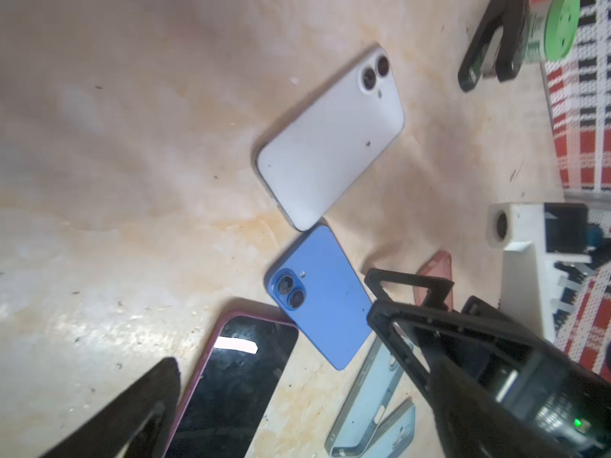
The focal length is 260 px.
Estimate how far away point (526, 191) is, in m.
0.492
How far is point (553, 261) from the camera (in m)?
0.165
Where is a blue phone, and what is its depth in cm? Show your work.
Location: (312, 282)
Edges: (297, 325), (355, 273)
Size in the image = sqrt((355 - 297)^2 + (325 - 273)^2) = 78 px
True size ≈ 7.1 cm
Depth = focal length * true size / size in the image = 260 * 7.1 / 78 = 23.7 cm
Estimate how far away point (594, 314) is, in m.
0.604
